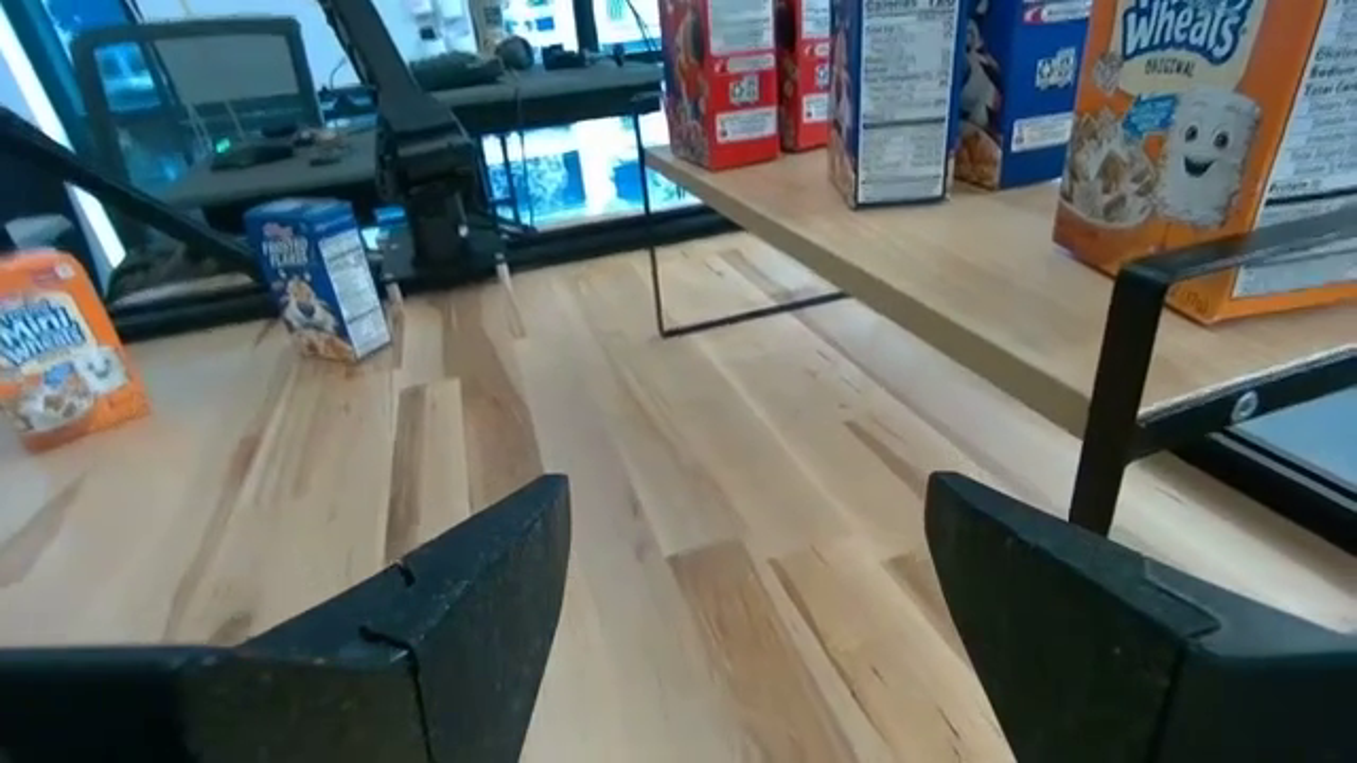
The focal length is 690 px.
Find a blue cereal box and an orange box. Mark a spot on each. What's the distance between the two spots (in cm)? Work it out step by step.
Blue cereal box: at (300, 229), depth ~ 51.0 cm
Orange box: at (73, 391), depth ~ 47.3 cm
Difference across the image ~ 18.3 cm
Depth difference = 51.0 - 47.3 = 3.7 cm
Straight-line distance = sqrt(difference across the image**2 + depth difference**2) = sqrt(18.3**2 + 3.7**2) = 18.7 cm
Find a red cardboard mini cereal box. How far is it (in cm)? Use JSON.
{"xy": [717, 30], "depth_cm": 35.6}
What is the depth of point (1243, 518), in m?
0.322
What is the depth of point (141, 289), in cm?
73.6
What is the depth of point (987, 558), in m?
0.086
